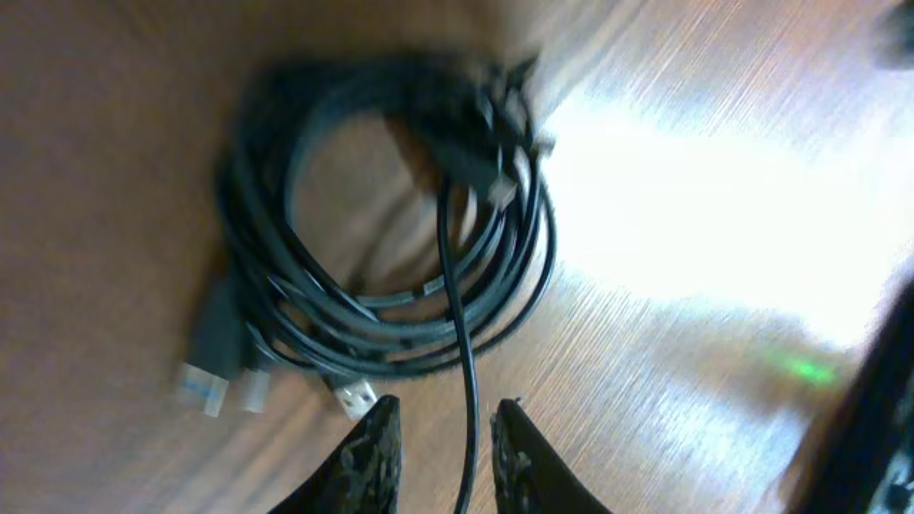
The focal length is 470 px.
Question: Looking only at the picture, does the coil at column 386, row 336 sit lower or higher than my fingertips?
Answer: higher

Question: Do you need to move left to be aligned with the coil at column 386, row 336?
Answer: yes

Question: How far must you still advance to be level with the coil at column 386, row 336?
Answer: 56 millimetres

